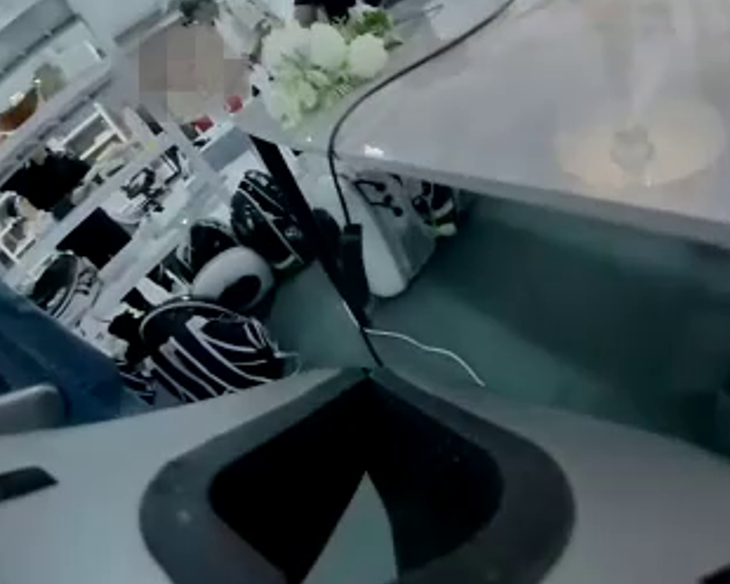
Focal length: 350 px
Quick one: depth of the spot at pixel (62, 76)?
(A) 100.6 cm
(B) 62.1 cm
A
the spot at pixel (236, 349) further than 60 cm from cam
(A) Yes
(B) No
A
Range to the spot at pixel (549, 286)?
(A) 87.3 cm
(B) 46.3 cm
A
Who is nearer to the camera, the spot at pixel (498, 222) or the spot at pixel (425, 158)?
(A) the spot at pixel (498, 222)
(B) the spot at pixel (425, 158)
B
